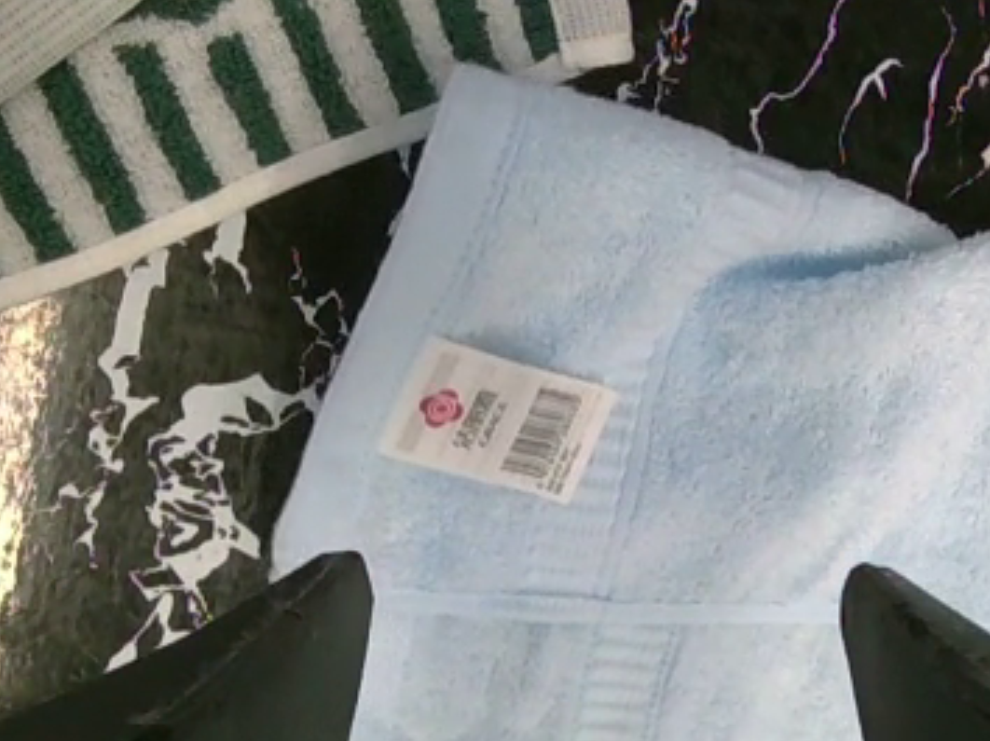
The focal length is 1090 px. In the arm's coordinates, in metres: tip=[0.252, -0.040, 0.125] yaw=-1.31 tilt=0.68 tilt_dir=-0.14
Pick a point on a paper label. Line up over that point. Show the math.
Paper label: at (496, 415)
Spot straight below the gripper: (475, 425)
Offset right in the image ≈ 0.006 m
Offset up in the image ≈ 0.002 m
Image right, in the arm's axes = (cos(yaw), sin(yaw)) = (cos(-1.31), sin(-1.31)) = (0.258, -0.966)
Image up, in the arm's axes = (-sin(yaw), cos(yaw)) = (0.966, 0.258)
Move = offset right × image right + offset up × image up = 0.006 × (0.258, -0.966) + 0.002 × (0.966, 0.258) = (0.003, -0.005) m
Goal = tip + move = (0.252, -0.040) + (0.003, -0.005) = (0.255, -0.045) m
Distance to move = √(0.003² + (-0.005)²) = 0.006 m
Already lined up (within 0.02 m)? 0.006 < 0.02, so yes
